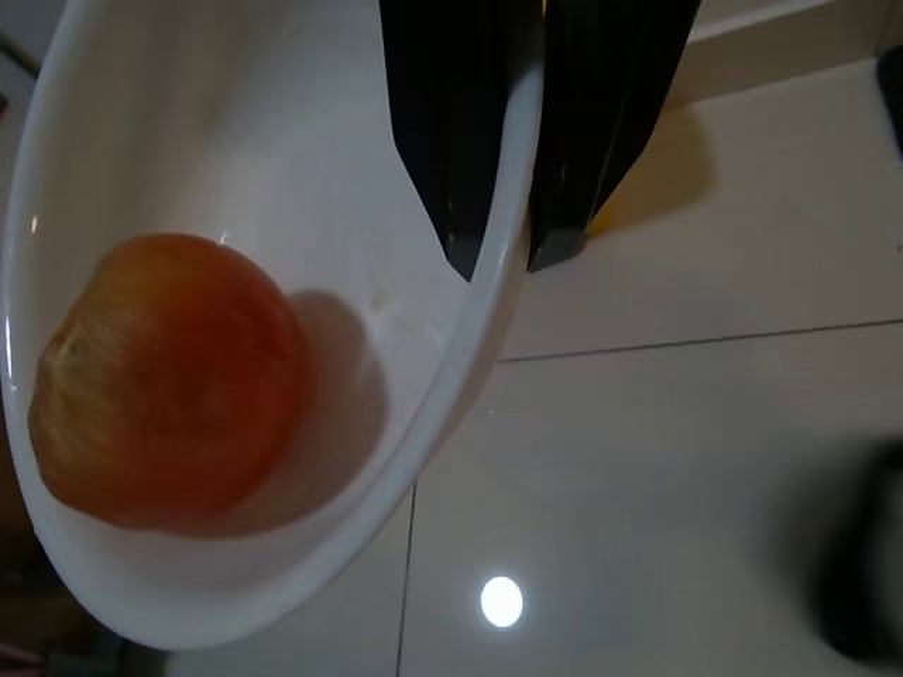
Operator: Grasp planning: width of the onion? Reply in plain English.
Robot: A gripper closing on the onion needs an opening of about 5.1 cm.
